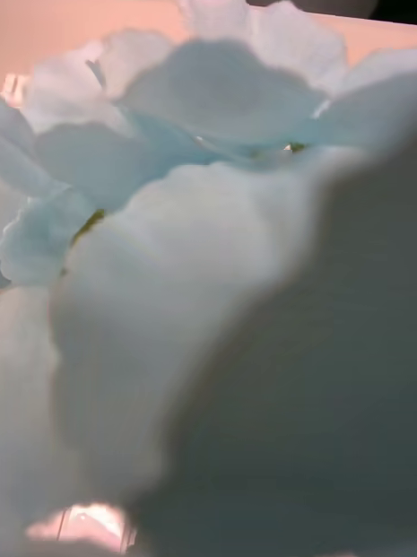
Query: Give me the range from the camera to pixel [23, 39].
a. 6 inches
b. 25 inches
c. 12 inches
d. 3 inches
Result: c
Query: I need to know: is pixel [37, 48] over 7 inches from the camera?
a. Yes
b. No
Result: a
Query: How far from the camera would you say pixel [76, 29] is?
a. 12 inches
b. 22 inches
Result: a
Query: What's the straight distance from pixel [32, 32] over to pixel [9, 44] in inches? Round it.
Result: 1 inch
Query: Range to pixel [32, 32]?
a. 12 inches
b. 7 inches
Result: a
Query: how far away is pixel [9, 44] from the camera in this shot
a. 17 inches
b. 12 inches
c. 25 inches
d. 37 inches
Result: b
Query: Depth estimate for pixel [88, 19], please.
a. 22 inches
b. 12 inches
Result: b
Query: How far is pixel [14, 63] from where the picture was taken?
a. 12 inches
b. 3 inches
c. 24 inches
d. 6 inches
Result: a
